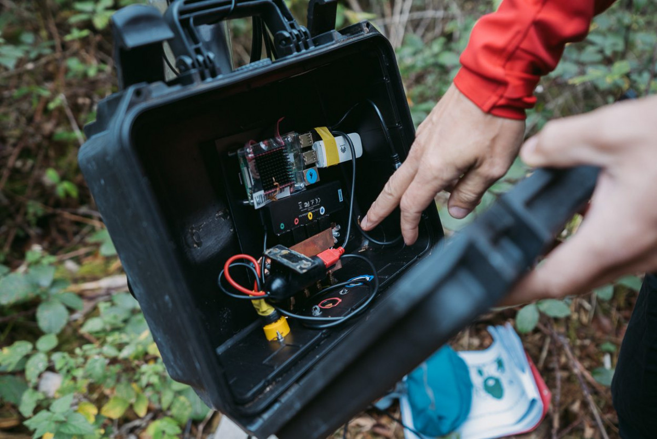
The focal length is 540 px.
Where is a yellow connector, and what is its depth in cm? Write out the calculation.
Location: (274, 326)
Endpoints: (257, 300), (282, 337)
Size in the image = √((282 - 257)² + (337 - 300)²) = 45 px
Actual size ≈ 5.2 cm
Distance = focal length × actual size / size in the image = 540 × 5.2 / 45 = 62.4 cm
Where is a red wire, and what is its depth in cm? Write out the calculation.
Location: (237, 284)
Endpoints: (230, 256), (255, 295)
Size in the image = √((255 - 230)² + (295 - 256)²) = 46 px
Actual size ≈ 5.2 cm
Distance = focal length × actual size / size in the image = 540 × 5.2 / 46 = 61.0 cm
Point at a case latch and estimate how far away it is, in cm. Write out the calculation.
Location: (139, 44)
Endpoints: (138, 82), (140, 4)
Size in the image = √((140 - 138)² + (82 - 4)²) = 78 px
Actual size ≈ 7.1 cm
Distance = focal length × actual size / size in the image = 540 × 7.1 / 78 = 49.2 cm
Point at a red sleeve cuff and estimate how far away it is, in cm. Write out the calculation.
Location: (486, 95)
Endpoints: (456, 73), (523, 119)
Size in the image = √((523 - 456)² + (119 - 73)²) = 81 px
Actual size ≈ 8.1 cm
Distance = focal length × actual size / size in the image = 540 × 8.1 / 81 = 54.0 cm
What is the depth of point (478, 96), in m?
0.540
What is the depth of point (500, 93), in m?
0.531
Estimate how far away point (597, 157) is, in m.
0.399
